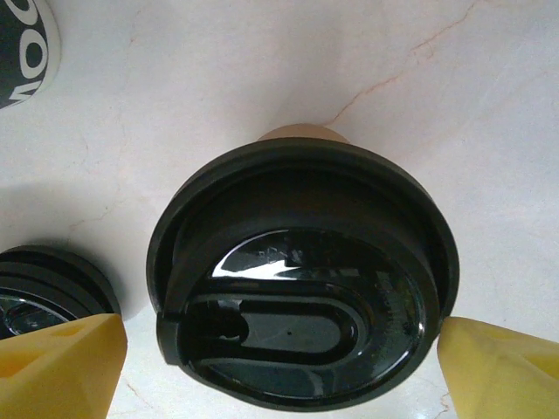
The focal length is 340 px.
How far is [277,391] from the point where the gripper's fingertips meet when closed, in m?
0.02

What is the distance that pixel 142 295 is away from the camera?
0.745 ft

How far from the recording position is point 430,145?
16.9 centimetres

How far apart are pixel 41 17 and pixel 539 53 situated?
217 millimetres

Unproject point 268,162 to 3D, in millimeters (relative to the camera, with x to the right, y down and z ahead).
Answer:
(-2, -11, 82)

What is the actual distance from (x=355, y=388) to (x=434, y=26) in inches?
5.78

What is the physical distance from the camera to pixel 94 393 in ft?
0.27

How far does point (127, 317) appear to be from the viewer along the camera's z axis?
237 millimetres

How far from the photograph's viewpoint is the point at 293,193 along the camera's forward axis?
7.8cm

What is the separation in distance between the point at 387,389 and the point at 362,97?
0.404ft

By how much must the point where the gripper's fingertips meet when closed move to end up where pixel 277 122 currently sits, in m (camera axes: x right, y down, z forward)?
(-0.002, -0.077, 0.076)

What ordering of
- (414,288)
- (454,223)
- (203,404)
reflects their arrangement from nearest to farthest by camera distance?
1. (414,288)
2. (454,223)
3. (203,404)

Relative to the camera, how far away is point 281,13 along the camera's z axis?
149 mm

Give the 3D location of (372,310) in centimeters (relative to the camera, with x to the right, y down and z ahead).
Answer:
(2.3, 2.5, 8.4)

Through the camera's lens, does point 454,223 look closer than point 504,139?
No

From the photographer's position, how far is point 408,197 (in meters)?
0.09

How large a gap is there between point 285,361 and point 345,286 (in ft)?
0.09

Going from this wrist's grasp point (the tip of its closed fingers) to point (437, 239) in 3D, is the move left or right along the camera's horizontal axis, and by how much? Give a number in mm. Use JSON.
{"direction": "right", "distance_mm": 40}

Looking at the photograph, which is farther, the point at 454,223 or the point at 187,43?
the point at 454,223

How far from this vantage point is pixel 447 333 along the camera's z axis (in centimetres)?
9.0

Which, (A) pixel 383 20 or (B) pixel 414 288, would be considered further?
(A) pixel 383 20

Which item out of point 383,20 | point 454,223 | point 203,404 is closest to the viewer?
point 383,20

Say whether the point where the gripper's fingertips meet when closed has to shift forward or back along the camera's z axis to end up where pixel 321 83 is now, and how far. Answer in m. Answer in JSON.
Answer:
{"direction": "forward", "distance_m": 0.067}

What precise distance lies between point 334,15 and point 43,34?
0.13 metres

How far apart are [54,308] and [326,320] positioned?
0.16m

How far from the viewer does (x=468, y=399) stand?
0.08 metres

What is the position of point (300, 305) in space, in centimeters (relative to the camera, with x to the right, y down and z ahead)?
(0.5, 2.3, 8.4)
